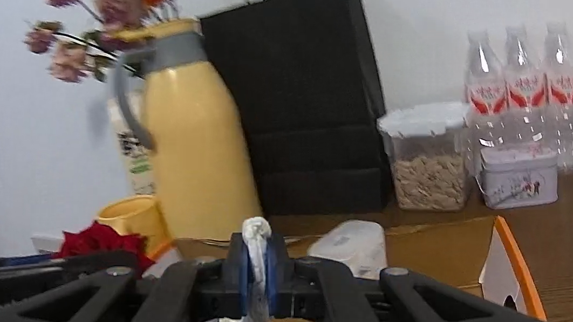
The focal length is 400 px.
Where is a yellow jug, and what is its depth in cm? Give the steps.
Pixel: (190, 131)
Opposite edges: (145, 147), (237, 111)
Span in pixels = √((237 − 145)² + (147 − 111)²) = 99 px
Real span ≈ 13.0 cm
Distance = focal length × real span ÷ span in pixels = 400 × 13.0 ÷ 99 = 52.5 cm
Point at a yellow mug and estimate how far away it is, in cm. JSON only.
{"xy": [136, 214], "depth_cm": 52.4}
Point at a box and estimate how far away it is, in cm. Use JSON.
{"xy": [475, 255], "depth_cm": 30.7}
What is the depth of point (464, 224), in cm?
30.4
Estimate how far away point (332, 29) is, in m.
0.509
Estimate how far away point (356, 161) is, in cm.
54.3
